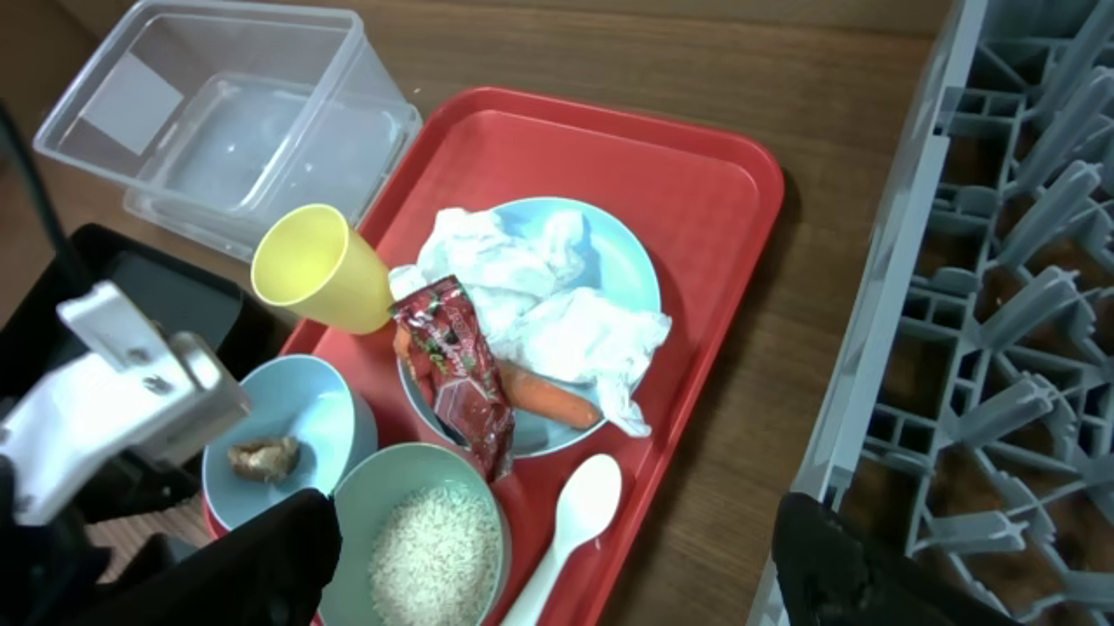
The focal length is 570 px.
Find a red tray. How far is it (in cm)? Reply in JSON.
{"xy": [683, 179], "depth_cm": 40.2}
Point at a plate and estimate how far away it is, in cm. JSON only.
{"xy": [620, 275], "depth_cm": 37.1}
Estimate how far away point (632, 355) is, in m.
0.328
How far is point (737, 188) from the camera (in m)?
0.386
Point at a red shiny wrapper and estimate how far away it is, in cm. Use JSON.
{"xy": [455, 367], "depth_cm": 35.5}
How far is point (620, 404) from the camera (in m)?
0.321
